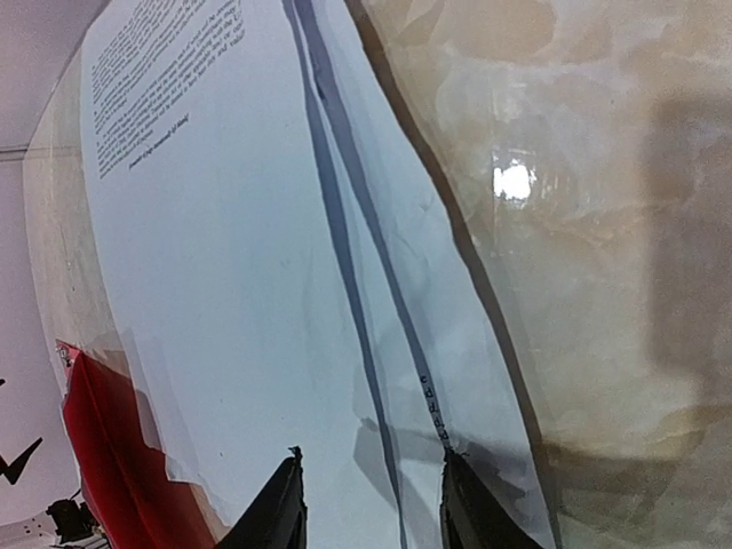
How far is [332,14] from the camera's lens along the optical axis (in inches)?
3.73

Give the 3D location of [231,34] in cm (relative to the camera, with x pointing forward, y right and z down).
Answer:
(11.9, -5.0, -8.7)

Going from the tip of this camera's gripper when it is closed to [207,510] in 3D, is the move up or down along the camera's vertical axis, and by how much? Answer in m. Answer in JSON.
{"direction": "down", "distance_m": 0.113}

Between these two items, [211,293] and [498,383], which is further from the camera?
[211,293]

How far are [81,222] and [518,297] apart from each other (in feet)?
1.14

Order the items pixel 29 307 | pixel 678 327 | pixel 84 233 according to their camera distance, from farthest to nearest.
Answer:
pixel 29 307
pixel 84 233
pixel 678 327

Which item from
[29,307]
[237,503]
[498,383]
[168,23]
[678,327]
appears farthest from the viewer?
[29,307]

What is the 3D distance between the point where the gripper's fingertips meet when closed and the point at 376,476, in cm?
3.0

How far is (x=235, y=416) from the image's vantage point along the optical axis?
16.1 cm

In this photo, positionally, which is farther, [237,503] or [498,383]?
[237,503]

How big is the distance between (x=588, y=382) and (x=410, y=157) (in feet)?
0.23

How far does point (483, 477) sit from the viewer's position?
0.10 m

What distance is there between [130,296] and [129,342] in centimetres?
4.0

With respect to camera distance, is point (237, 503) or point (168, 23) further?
point (237, 503)

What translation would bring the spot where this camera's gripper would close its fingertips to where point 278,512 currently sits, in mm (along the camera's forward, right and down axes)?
(-27, -19, -5)

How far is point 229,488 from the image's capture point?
0.606 feet

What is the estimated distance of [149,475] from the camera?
0.960ft

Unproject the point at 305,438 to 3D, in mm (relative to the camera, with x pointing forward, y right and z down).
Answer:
(135, -23, 62)

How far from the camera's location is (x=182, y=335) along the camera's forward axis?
17.6cm

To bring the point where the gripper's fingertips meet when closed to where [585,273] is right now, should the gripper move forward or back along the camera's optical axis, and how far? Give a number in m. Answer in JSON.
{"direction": "back", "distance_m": 0.019}

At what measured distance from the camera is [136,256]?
0.20 metres

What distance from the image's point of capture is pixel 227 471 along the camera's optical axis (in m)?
0.18

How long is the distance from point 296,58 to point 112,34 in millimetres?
194

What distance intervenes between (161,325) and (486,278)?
17.3cm

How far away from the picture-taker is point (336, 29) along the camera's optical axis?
9.5cm

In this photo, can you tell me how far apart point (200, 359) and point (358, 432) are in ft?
0.30

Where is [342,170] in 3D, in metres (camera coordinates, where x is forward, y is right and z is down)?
(0.103, -0.007, -0.028)
